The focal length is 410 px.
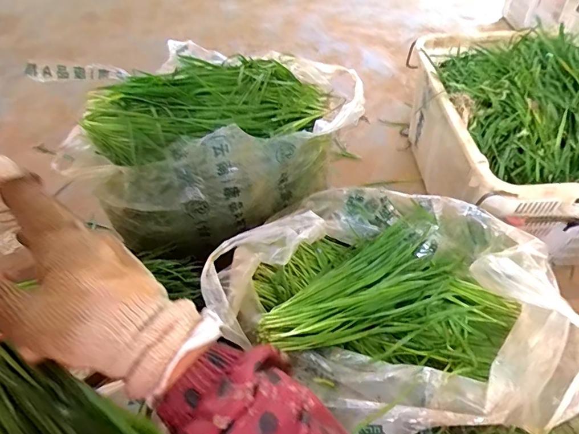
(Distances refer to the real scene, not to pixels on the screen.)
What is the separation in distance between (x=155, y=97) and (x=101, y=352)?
700mm

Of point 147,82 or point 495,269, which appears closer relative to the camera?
point 495,269

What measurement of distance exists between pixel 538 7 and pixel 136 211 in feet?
5.615

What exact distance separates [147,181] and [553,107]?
0.869 metres

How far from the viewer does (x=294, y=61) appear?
878mm

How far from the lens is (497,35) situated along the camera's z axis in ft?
3.763

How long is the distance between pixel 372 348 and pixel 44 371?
0.488 metres

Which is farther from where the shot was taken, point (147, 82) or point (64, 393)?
point (147, 82)

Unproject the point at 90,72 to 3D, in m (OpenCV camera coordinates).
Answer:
(-0.390, -0.284, 0.798)

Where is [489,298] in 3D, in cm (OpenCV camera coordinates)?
(34.4, 14.0, 69.9)

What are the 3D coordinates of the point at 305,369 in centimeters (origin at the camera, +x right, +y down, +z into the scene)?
(2.3, 22.6, 60.1)

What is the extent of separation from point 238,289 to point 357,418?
0.243 metres

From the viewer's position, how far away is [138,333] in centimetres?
22.5

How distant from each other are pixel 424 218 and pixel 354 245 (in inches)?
6.73

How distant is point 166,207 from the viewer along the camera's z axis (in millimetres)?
777

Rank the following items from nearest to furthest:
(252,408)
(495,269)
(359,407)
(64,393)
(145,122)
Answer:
(252,408)
(64,393)
(359,407)
(495,269)
(145,122)

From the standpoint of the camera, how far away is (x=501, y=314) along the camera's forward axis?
0.680 m

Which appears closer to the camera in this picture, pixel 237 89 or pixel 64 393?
pixel 64 393

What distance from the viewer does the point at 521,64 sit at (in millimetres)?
932

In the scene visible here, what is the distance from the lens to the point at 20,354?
258 mm

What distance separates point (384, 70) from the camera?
162.1 centimetres

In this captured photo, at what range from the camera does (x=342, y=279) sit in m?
0.670

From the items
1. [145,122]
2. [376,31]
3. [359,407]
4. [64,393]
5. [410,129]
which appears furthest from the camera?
[376,31]
